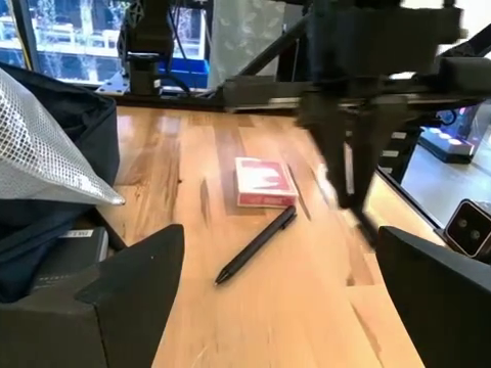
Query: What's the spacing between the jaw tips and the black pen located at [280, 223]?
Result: 23.1 centimetres
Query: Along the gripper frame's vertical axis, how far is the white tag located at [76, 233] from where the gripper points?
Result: down by 7.0 centimetres
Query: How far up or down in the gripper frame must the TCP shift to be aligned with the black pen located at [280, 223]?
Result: down by 9.5 centimetres
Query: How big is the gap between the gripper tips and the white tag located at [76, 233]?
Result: 21.7 centimetres
